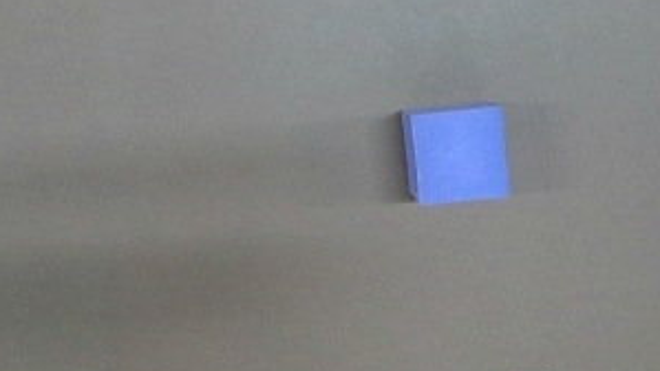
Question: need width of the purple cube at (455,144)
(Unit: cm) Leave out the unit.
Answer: 6.5

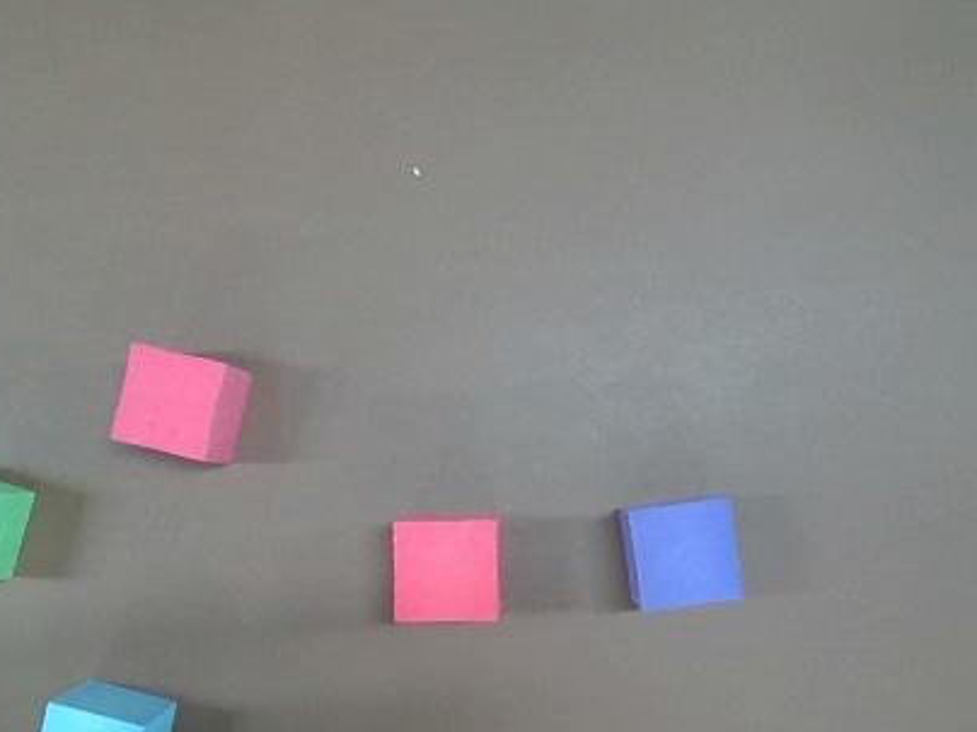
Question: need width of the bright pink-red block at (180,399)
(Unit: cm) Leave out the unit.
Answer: 7.1

